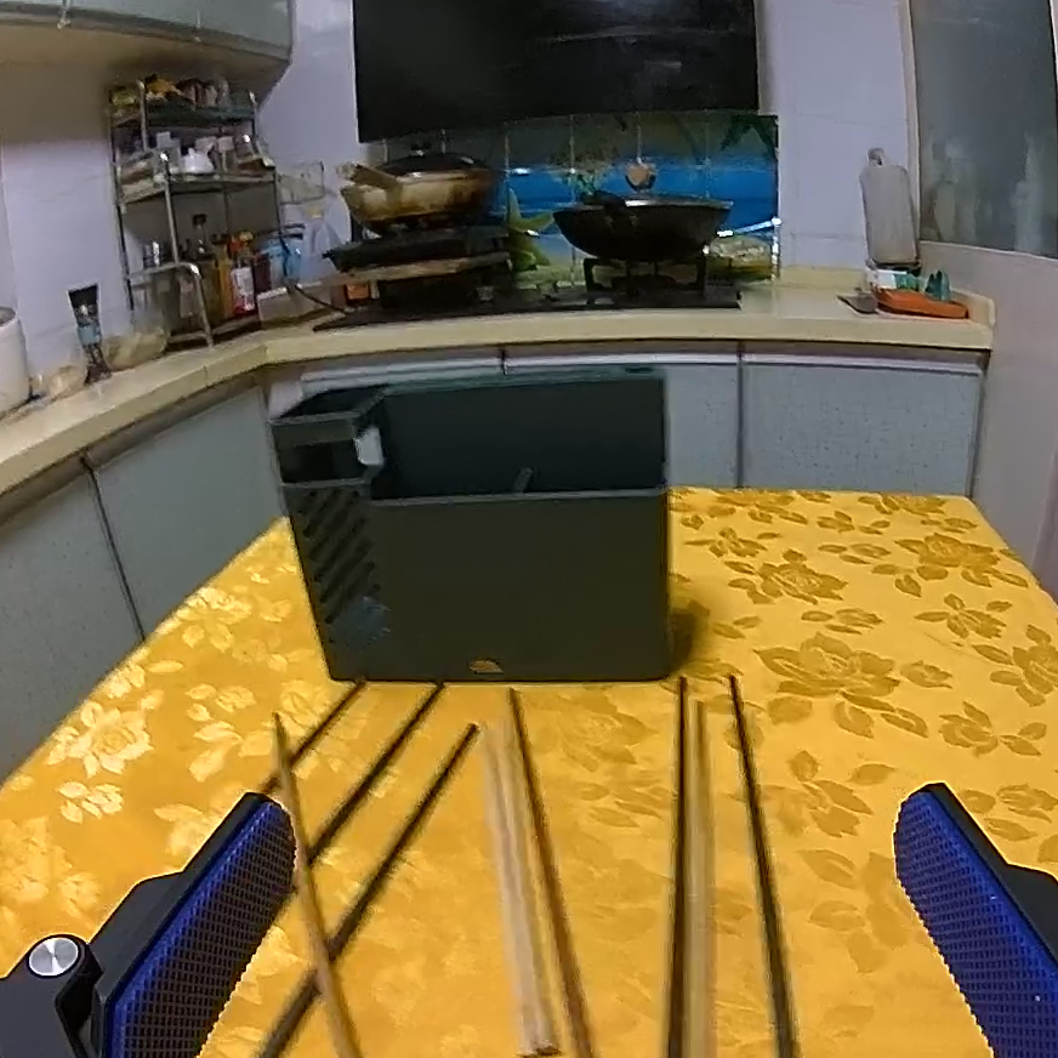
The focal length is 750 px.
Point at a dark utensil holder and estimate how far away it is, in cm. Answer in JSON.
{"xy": [482, 528], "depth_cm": 38.2}
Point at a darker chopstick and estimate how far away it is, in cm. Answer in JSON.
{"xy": [758, 835], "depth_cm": 31.4}
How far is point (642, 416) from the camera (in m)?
0.39
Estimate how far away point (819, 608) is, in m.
0.48
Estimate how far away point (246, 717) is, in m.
0.41
